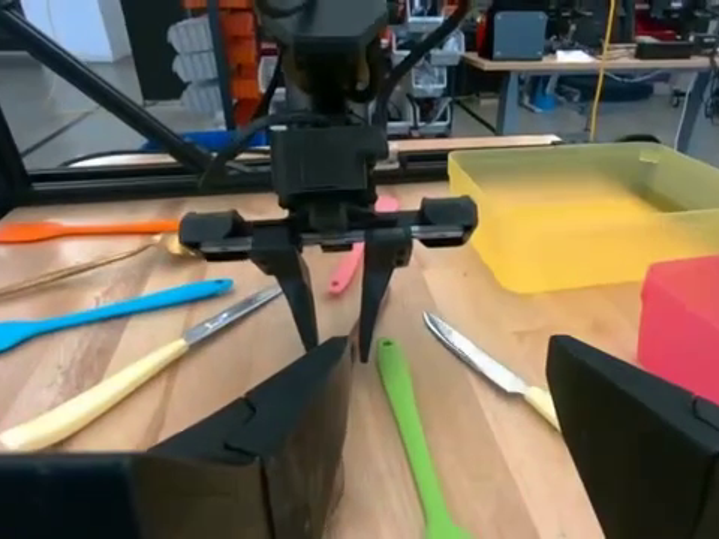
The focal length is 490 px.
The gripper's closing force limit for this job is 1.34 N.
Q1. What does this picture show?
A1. A black robot gripper hangs over a wooden table scattered with colourful utensils and knives, with a yellow container and a red one on the right and a cluttered workshop behind.

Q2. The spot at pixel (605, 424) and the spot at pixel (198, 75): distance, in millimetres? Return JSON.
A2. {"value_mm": 2749}

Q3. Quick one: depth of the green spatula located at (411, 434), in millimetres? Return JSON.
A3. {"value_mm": 269}

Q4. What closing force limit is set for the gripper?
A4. 1.34 N

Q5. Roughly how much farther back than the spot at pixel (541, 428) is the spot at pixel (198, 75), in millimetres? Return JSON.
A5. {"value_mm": 2225}

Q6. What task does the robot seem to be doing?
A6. It seems to be picking up or sorting utensils on a table.

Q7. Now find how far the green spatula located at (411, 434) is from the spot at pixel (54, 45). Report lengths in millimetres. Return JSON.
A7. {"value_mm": 512}

